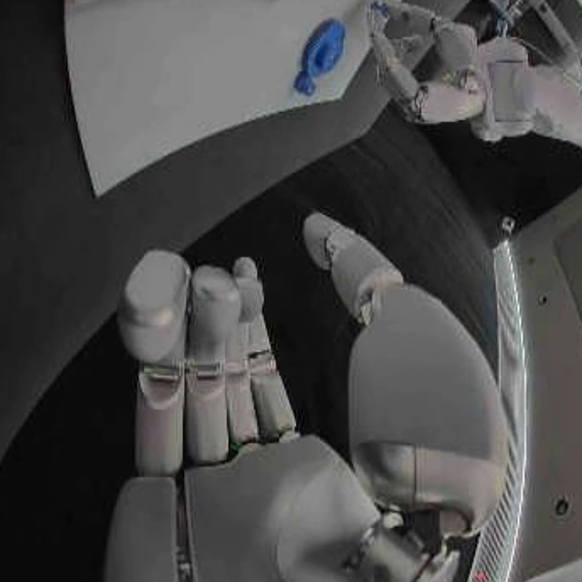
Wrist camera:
how far is the point at (137, 222) from the point at (315, 126) in real life
Give it in m. Roughly is fine. -> 0.35 m
Given the point at (351, 63) and the point at (315, 126), return the one farther from the camera. -> the point at (315, 126)
Is the gap between the camera and the point at (241, 134) smaller than 0.1 m? -> no
How far does the camera sit from the point at (197, 104) (m)? Roughly is fine. -> 0.16 m
Which is further off, the point at (178, 129) or the point at (137, 222)? -> the point at (137, 222)
Can you tell how far the point at (137, 247) is from the camera (m)? Roughly is fine. -> 0.24 m
